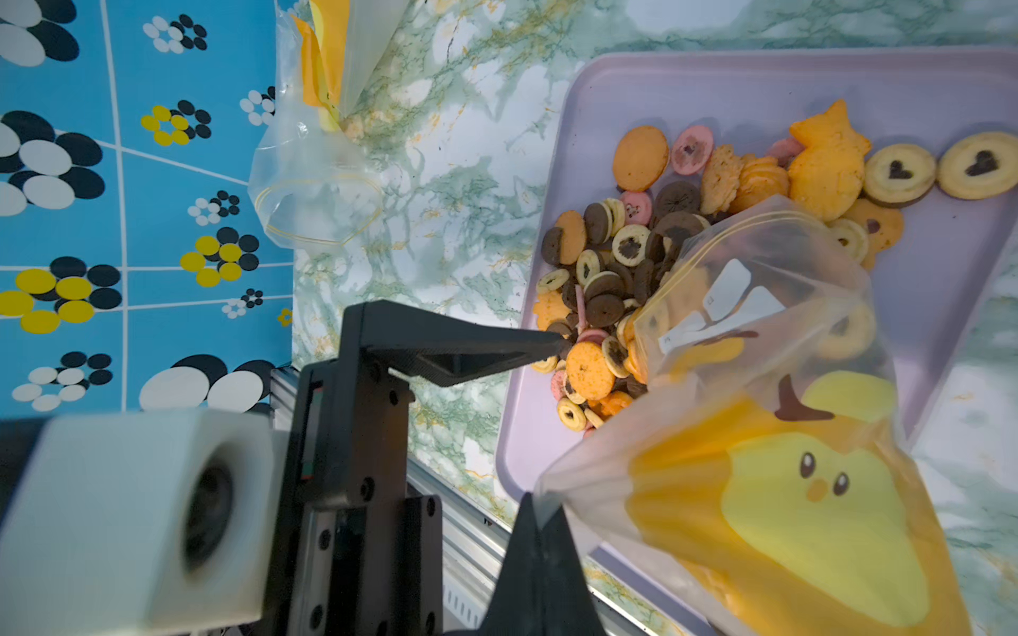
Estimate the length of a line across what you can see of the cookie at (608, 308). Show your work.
True span ≈ 2.7 cm
Edges: (587, 318), (622, 303)
Span in pixels = sqrt((622 - 587)^2 + (318 - 303)^2) = 38 px
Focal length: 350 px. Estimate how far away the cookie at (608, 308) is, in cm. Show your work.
Depth = focal length * true span / span in pixels = 350 * 2.7 / 38 = 24.9 cm
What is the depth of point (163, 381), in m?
0.543
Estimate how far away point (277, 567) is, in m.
0.111
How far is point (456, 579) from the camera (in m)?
0.410
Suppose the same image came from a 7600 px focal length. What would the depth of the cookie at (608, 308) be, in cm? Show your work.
Depth = focal length * true span / span in pixels = 7600 * 2.7 / 38 = 540.0 cm
